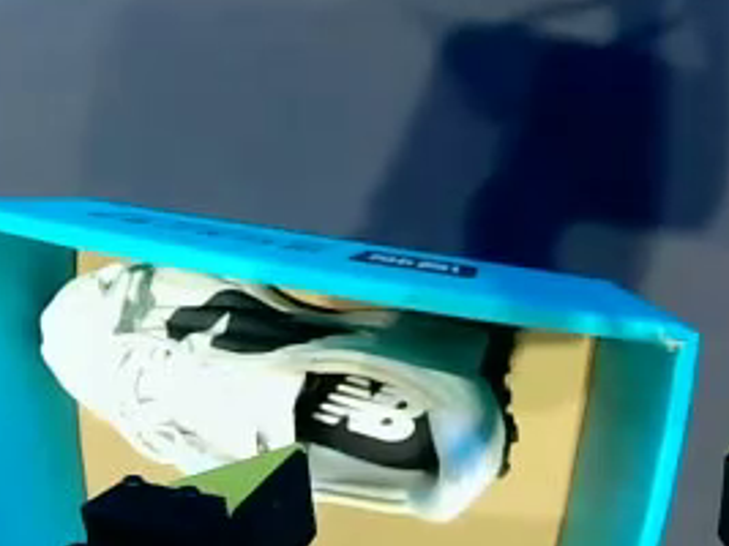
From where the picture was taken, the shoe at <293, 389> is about 25.0 cm away.
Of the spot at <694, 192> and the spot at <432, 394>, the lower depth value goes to the spot at <432, 394>.
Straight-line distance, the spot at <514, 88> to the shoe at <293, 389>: 20.8 cm.
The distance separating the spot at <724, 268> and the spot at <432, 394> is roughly 20.2 cm.
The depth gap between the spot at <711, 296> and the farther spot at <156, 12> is 6.1 cm.
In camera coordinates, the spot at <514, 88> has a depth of 31.7 cm.
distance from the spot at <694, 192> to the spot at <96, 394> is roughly 37.1 cm
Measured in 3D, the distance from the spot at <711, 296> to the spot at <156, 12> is 41.6 cm.
